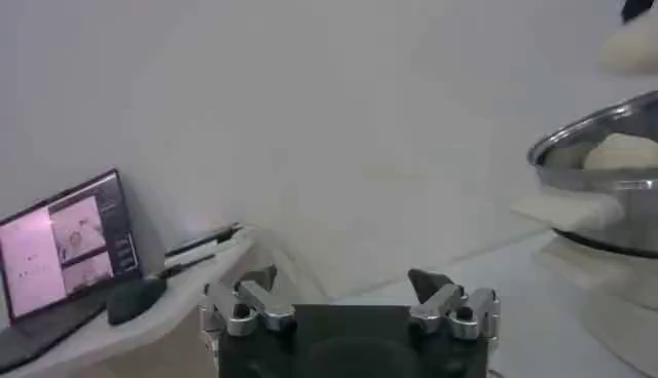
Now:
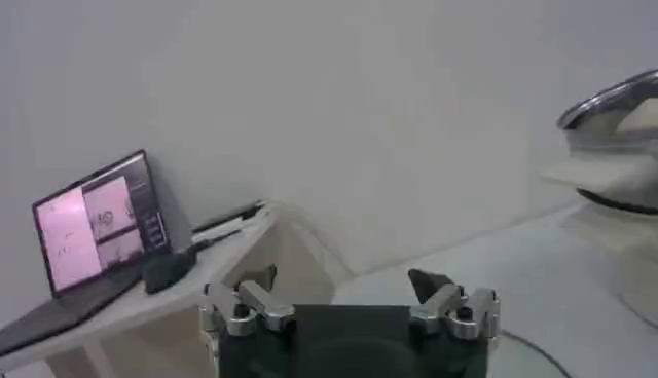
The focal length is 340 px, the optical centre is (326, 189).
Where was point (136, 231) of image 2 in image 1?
[105, 254]
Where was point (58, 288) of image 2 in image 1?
[16, 315]
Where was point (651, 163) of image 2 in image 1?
[614, 203]
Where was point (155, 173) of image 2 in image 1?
[128, 192]
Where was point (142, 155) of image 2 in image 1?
[115, 175]
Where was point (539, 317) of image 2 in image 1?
[514, 349]
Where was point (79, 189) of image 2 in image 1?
[46, 209]
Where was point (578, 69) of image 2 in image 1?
[548, 100]
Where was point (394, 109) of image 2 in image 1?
[372, 134]
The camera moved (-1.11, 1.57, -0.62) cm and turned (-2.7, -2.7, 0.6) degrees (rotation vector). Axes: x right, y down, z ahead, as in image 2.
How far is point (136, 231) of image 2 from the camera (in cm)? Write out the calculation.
Same point in image 1: (105, 254)
Lens distortion: small
Corrected for the turn = (105, 254) rotated by (2.7, 2.7, -0.6) degrees = (129, 238)
Disparity in x = 129 - 136 = -7 px, too small to triangulate
Depth by eye ≈ 78.4 cm
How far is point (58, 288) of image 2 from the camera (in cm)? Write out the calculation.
Same point in image 1: (16, 315)
Lens distortion: small
Corrected for the turn = (16, 315) rotated by (2.7, 2.7, -0.6) degrees = (50, 295)
Disparity in x = 50 - 58 = -8 px, too small to triangulate
Depth by eye ≈ 84.4 cm
